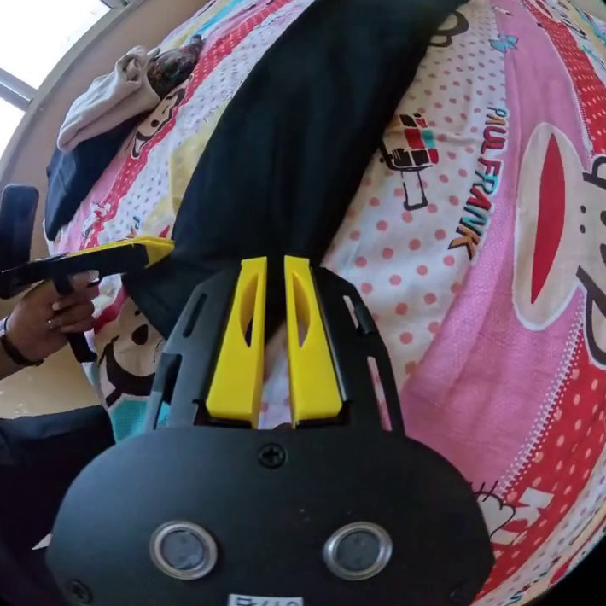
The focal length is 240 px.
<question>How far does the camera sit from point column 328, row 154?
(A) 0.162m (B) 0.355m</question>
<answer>(A) 0.162m</answer>
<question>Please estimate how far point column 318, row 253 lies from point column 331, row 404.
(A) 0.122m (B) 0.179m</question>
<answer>(A) 0.122m</answer>
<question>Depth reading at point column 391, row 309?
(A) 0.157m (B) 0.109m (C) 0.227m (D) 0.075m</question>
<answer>(A) 0.157m</answer>
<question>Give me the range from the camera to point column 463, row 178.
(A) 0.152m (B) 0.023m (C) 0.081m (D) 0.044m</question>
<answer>(A) 0.152m</answer>
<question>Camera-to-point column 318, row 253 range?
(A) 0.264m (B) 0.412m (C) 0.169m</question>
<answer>(C) 0.169m</answer>
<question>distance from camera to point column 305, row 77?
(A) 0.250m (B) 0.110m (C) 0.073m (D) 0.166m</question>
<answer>(D) 0.166m</answer>
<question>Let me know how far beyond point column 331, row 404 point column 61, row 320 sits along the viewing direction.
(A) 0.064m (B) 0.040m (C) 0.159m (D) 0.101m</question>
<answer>(D) 0.101m</answer>
